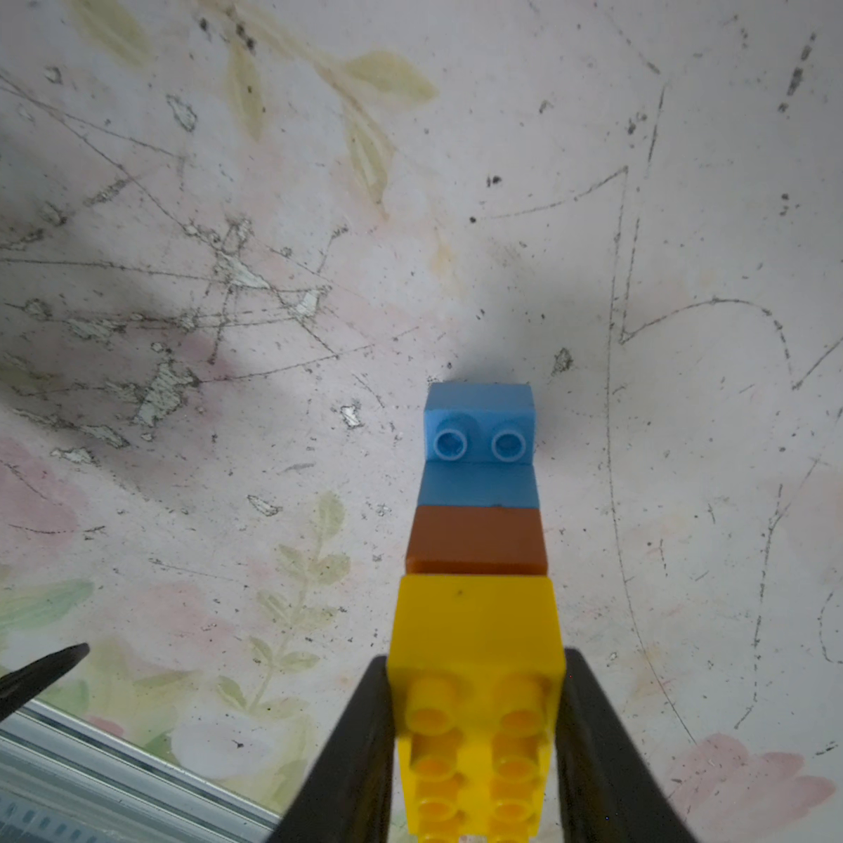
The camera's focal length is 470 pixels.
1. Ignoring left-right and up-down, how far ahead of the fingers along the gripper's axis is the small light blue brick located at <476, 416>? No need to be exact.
6 cm
